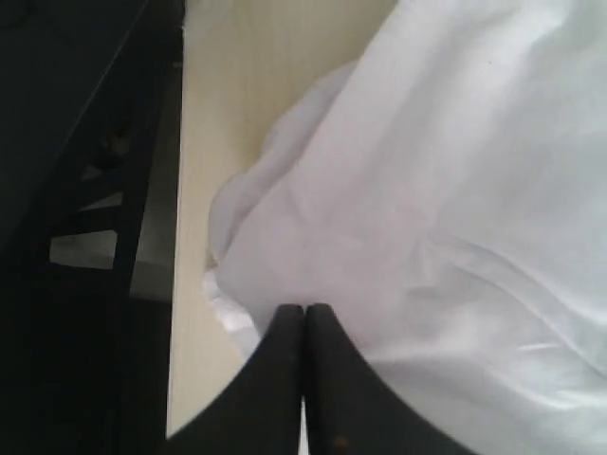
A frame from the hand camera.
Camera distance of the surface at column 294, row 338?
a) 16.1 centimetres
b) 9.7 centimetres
b
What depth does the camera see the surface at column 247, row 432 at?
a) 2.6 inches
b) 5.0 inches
a
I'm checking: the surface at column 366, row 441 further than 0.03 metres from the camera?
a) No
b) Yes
b
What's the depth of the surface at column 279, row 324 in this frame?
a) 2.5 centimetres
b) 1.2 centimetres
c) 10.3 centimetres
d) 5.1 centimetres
c
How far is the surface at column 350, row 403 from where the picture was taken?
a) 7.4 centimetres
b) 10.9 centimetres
a
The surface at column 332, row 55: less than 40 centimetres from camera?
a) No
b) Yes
b
